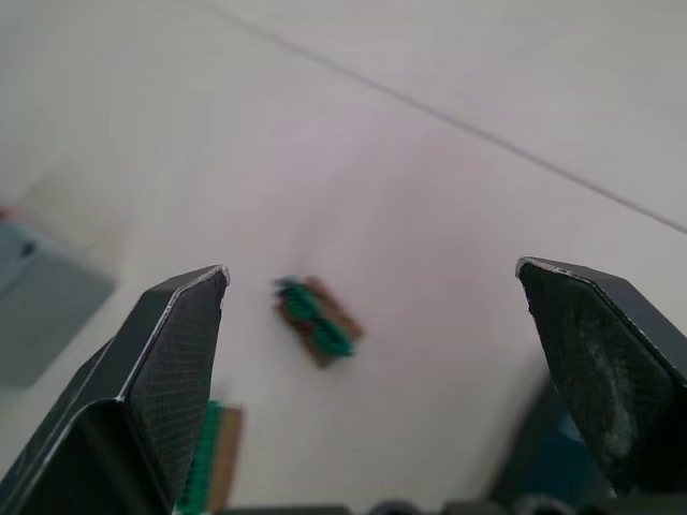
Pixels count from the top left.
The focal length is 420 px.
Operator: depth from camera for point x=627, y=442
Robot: 6.6 cm
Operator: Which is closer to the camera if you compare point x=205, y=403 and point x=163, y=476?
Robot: point x=163, y=476
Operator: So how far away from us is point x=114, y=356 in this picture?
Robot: 6.2 cm
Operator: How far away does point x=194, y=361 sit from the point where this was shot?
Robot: 8.0 cm
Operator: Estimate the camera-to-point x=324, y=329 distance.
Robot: 18.5 cm
